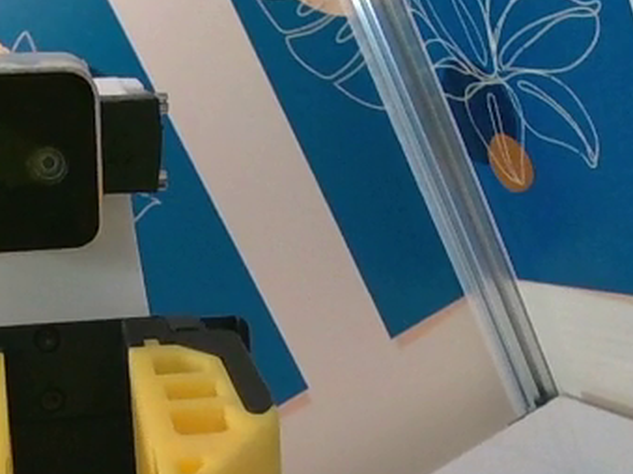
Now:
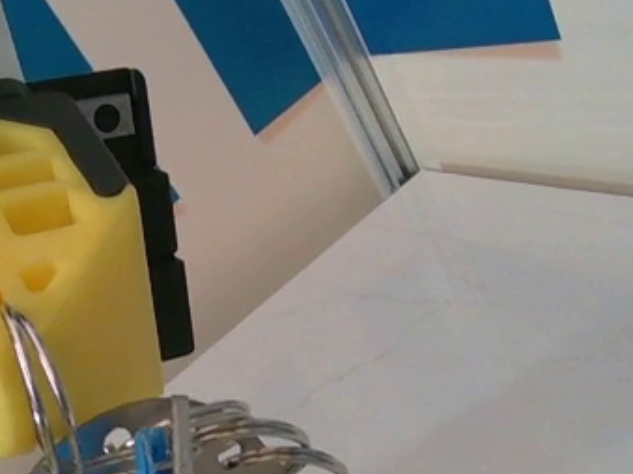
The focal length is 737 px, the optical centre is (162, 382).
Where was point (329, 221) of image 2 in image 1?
[456, 429]
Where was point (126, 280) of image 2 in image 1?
moved
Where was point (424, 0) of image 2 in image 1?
[578, 243]
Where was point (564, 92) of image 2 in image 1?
out of view
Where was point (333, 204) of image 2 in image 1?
[462, 413]
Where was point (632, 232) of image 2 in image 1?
out of view
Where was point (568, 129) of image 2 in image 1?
out of view
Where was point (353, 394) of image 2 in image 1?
out of view
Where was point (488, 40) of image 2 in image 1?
out of view
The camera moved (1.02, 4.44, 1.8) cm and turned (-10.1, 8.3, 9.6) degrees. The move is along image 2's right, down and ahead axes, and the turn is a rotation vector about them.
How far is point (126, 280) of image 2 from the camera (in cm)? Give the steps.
Same point in image 1: it moved, so can't triangulate
Estimated depth: about 10.5 cm
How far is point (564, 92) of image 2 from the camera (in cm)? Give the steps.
Same point in image 1: out of view, so can't triangulate
Estimated depth: about 59.1 cm
